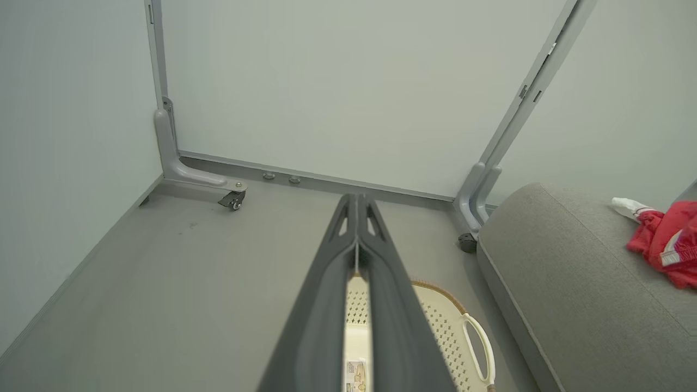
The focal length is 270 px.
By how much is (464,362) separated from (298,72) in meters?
0.706

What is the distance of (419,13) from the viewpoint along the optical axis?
61.8 cm

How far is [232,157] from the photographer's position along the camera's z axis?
0.793m

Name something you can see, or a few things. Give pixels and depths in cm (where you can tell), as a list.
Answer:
- paper label [356,376]: 47.1 cm
- white handle [482,348]

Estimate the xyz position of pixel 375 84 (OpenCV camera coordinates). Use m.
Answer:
(0.070, -0.276, 0.703)

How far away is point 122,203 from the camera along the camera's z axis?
525mm

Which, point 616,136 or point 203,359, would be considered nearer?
point 203,359

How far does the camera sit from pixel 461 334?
46.3 centimetres

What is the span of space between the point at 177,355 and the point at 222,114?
562mm

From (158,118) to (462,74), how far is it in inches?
29.64

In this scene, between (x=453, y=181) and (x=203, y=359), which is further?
(x=453, y=181)

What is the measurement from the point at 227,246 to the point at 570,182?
1.139 meters

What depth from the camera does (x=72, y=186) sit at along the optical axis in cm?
39.4

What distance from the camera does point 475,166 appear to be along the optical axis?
0.874m

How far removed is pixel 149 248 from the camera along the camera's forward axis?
1.906 feet

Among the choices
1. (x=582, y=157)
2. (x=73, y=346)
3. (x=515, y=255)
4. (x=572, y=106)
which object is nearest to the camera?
(x=73, y=346)

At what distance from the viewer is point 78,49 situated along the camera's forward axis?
0.354m

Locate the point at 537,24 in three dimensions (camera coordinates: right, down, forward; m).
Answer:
(0.474, -0.415, 0.647)
